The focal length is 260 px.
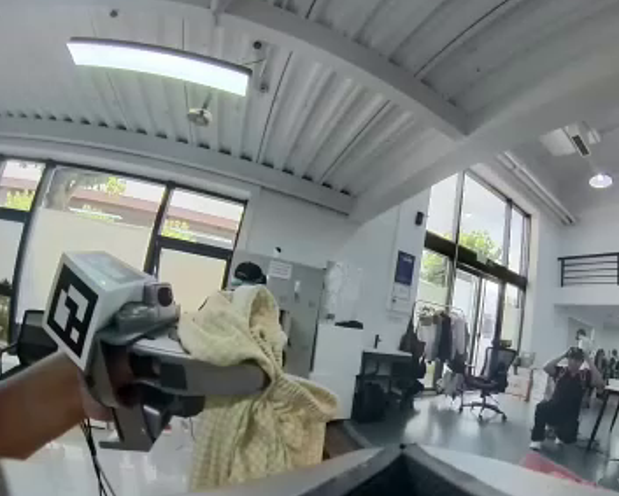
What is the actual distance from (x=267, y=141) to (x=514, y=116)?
87.30 inches

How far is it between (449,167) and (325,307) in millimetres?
1817

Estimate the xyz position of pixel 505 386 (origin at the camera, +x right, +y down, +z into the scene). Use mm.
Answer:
(2629, 1845, 2605)

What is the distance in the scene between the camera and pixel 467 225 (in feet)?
14.969

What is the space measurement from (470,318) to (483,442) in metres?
2.826

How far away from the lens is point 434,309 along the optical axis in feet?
11.873

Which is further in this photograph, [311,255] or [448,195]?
[448,195]

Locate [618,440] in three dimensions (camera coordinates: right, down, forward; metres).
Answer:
(3.521, 2.135, 1.140)

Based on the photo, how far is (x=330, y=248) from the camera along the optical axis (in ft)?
11.296

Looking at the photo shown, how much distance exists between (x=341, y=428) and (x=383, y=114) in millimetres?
2967

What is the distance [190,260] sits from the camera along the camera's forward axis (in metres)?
3.323

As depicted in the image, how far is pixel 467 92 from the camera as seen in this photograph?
152.9 cm

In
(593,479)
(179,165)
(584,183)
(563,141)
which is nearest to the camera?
(593,479)

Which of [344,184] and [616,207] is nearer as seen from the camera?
[344,184]

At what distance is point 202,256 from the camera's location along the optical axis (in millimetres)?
3369

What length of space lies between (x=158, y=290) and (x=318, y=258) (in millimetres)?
3148

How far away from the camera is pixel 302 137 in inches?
103.83

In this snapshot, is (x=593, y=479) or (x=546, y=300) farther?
(x=546, y=300)

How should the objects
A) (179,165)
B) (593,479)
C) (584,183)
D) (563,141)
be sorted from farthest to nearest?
(584,183)
(563,141)
(179,165)
(593,479)

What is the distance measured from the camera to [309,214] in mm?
3471

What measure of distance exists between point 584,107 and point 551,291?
620.7 cm

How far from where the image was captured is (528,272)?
485.4 cm

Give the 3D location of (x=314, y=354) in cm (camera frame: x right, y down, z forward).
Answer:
(1.4, 108.0, 262.6)
